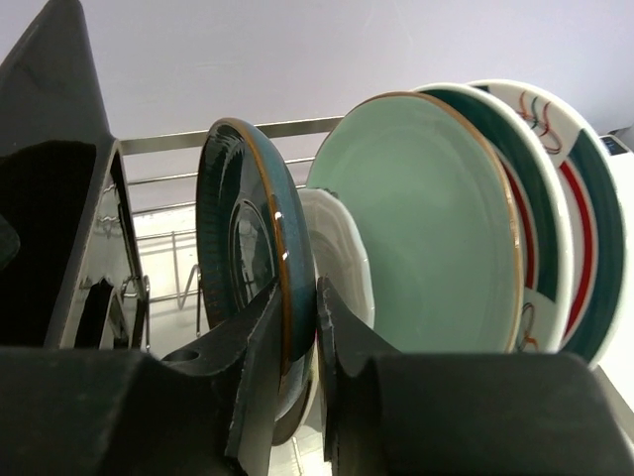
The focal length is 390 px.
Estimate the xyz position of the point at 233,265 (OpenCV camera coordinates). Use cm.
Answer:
(-4.7, 1.2, 21.9)

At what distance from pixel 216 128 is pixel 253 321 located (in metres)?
0.113

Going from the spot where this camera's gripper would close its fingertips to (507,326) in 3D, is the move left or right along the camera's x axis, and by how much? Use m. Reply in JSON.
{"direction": "right", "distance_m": 0.082}

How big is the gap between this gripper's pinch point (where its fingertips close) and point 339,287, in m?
0.051

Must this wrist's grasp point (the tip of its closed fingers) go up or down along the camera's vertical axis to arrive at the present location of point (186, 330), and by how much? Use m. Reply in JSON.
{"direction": "down", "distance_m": 0.052}

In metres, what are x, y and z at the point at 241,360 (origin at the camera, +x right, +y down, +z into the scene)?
(-0.014, 0.022, 0.073)

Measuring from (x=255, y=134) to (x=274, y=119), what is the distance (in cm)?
21.2

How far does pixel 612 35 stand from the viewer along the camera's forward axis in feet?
1.316

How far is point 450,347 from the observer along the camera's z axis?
0.586 feet

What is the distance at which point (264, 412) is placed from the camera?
3.26 inches

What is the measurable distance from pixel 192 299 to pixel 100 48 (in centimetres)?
19.5

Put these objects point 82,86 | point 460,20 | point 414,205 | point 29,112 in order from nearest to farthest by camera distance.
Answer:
point 29,112 < point 82,86 < point 414,205 < point 460,20

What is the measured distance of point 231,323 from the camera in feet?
0.317

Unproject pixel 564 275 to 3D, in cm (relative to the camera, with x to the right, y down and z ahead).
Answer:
(9.7, 1.2, 15.1)

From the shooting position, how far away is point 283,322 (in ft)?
0.405

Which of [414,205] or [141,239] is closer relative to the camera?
[414,205]

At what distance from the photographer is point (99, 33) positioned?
9.87 inches

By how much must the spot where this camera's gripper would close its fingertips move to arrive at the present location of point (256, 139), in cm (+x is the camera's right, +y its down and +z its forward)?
(-1.7, -5.6, -0.1)

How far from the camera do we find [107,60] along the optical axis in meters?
0.266

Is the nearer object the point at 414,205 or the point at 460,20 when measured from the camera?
the point at 414,205

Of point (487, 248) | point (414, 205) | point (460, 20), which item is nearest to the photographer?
point (487, 248)

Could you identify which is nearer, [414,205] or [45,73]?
[45,73]

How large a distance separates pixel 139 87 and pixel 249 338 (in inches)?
10.68

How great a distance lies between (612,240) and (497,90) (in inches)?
3.99

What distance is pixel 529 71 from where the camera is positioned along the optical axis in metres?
0.404

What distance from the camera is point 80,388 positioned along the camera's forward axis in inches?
1.27

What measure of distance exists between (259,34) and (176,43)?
6.0 centimetres
